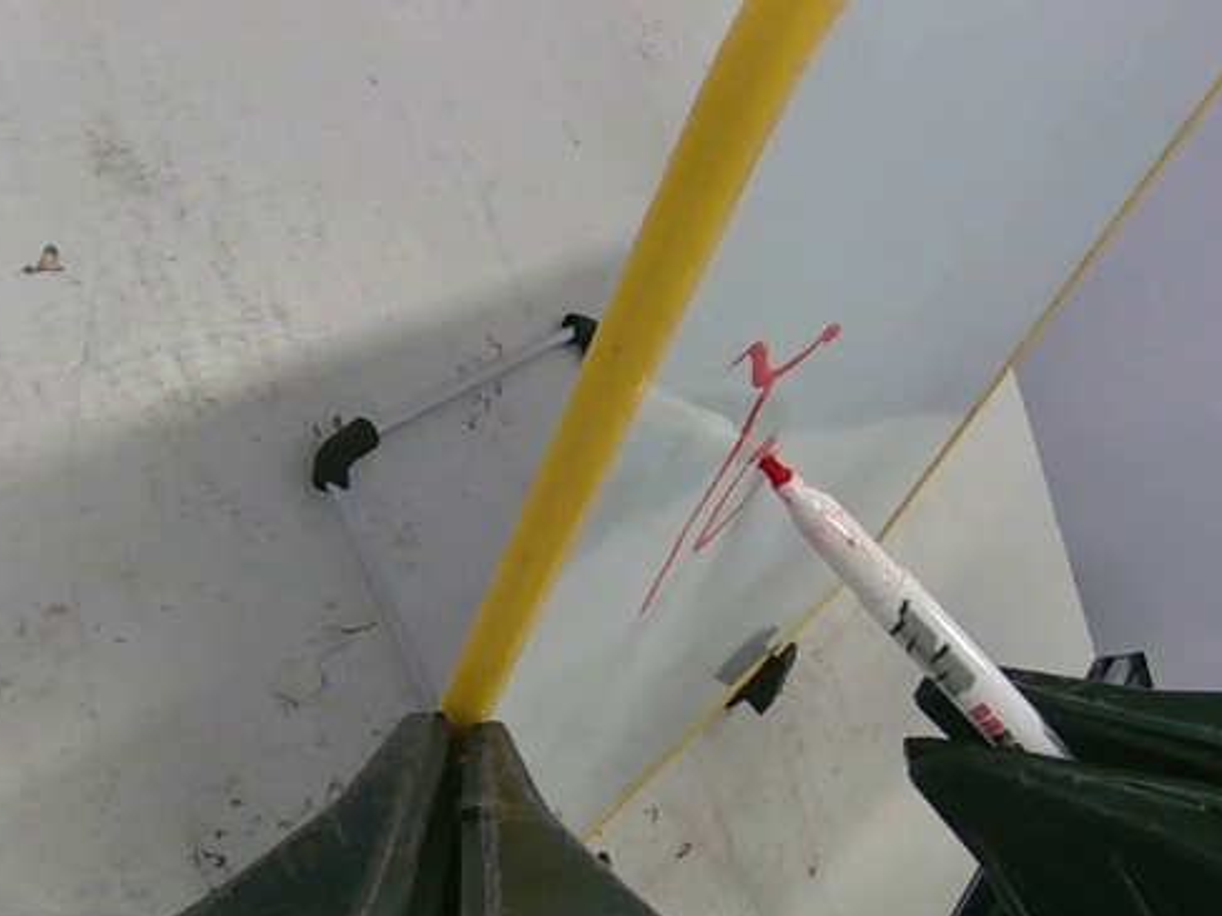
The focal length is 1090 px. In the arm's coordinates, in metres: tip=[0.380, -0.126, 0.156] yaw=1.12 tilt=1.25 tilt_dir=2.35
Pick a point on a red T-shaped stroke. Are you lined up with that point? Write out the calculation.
Red T-shaped stroke: pixel (764, 375)
Spot straight below the gripper: (30, 783)
Gap right in the picture: about 0.033 m
Gap up in the picture: about 0.056 m
Picture right, in the arm's axes = (cos(yaw), sin(yaw)) = (cos(1.12), sin(1.12)) = (0.436, 0.900)
Picture up, in the arm's axes = (-sin(yaw), cos(yaw)) = (-0.900, 0.436)
Move = gap right * picture right + gap up * picture up = 0.033 * (0.436, 0.900) + 0.056 * (-0.900, 0.436) = (-0.036, 0.054) m
Target = tip + move = (0.380, -0.126) + (-0.036, 0.054) = (0.344, -0.072) m
Length of the move = sqrt((-0.036)^2 + 0.054^2) = 0.065 m
Lined up (within 0.02 m)? 0.065 >= 0.02, so no
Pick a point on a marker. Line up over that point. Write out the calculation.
Marker: pixel (889, 591)
Spot straight below the gripper: (30, 783)
Gap right in the picture: about 0.077 m
Gap up in the picture: about 0.031 m
Picture right, in the arm's axes = (cos(yaw), sin(yaw)) = (cos(1.12), sin(1.12)) = (0.436, 0.900)
Picture up, in the arm's axes = (-sin(yaw), cos(yaw)) = (-0.900, 0.436)
Move = gap right * picture right + gap up * picture up = 0.077 * (0.436, 0.900) + 0.031 * (-0.900, 0.436) = (0.006, 0.083) m
Target = tip + move = (0.380, -0.126) + (0.006, 0.083) = (0.386, -0.043) m
Length of the move = sqrt(0.006^2 + 0.083^2) = 0.083 m
Lined up already (within 0.02 m)? 0.083 >= 0.02, so no
